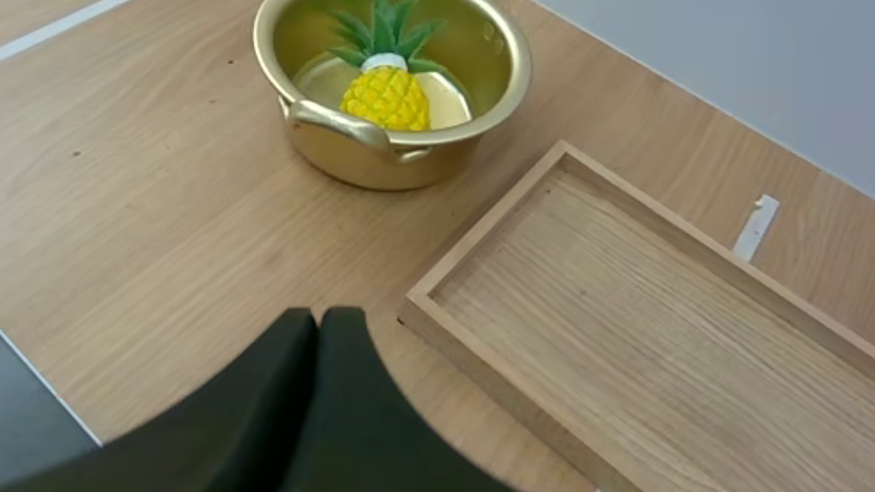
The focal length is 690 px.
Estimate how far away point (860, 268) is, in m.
0.434
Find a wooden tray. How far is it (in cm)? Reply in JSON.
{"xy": [757, 434], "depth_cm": 34.1}
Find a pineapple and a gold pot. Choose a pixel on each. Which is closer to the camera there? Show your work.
Pineapple: at (385, 96), depth ≈ 39.2 cm
Gold pot: at (484, 48), depth ≈ 45.0 cm
Depths: 39.2 < 45.0
Closer to the camera: pineapple
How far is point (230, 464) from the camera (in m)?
0.064
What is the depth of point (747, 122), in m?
0.509
